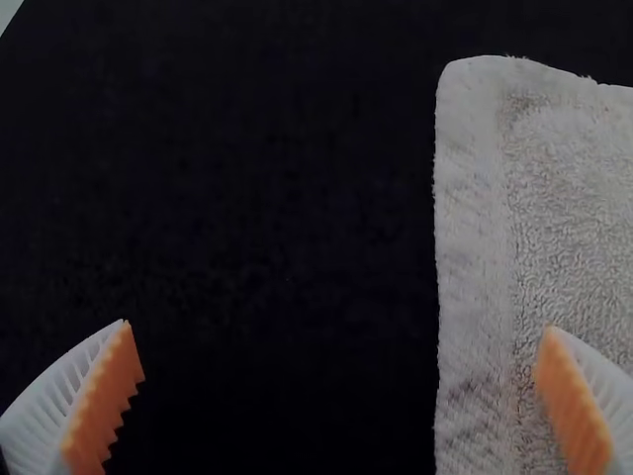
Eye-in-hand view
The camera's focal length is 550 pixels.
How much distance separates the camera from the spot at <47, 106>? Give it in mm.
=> 172 millimetres
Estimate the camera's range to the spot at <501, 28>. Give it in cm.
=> 17.0 centimetres
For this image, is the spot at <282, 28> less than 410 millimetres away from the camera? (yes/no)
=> Yes
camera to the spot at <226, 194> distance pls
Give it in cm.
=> 14.4 centimetres
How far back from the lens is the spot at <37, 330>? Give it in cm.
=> 12.9 centimetres
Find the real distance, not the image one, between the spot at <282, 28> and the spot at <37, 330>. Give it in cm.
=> 12.8 centimetres
